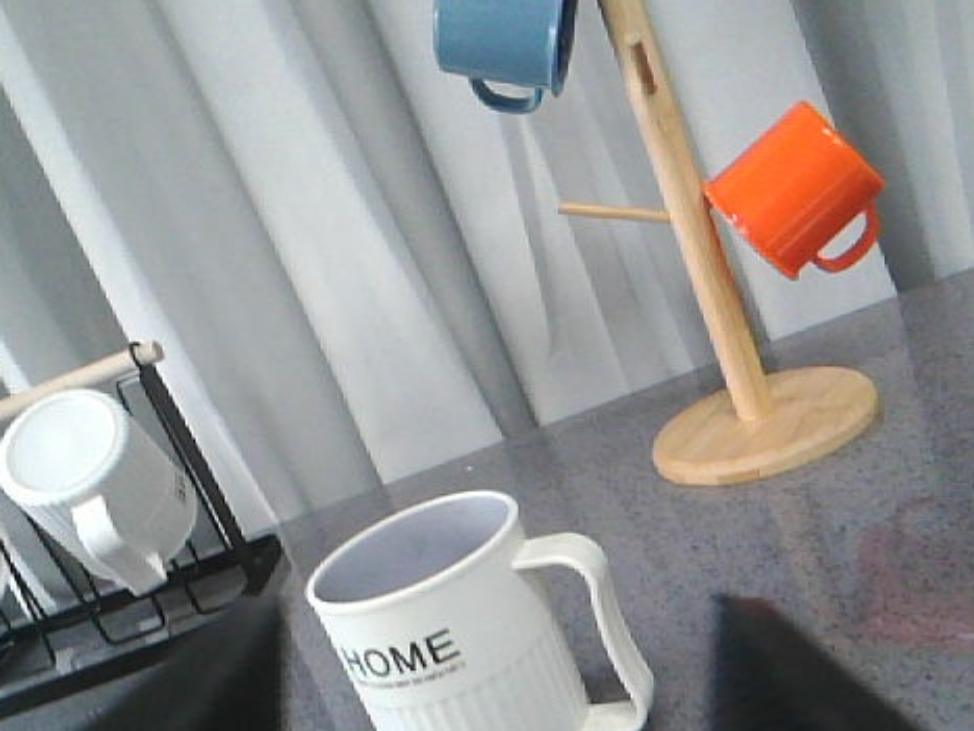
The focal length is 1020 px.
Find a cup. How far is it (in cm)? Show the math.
Position in the image: (433, 613)
Opposite edges: (368, 712), (612, 585)
Size in the image = √((612 - 368)² + (712 - 585)²) = 275 px
Actual size ≈ 9.7 cm
Distance from the camera = focal length · actual size / size in the image = 1020 · 9.7 / 275 = 36.0 cm
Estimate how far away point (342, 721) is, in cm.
48.0
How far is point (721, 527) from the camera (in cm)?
51.5
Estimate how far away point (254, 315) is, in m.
0.799
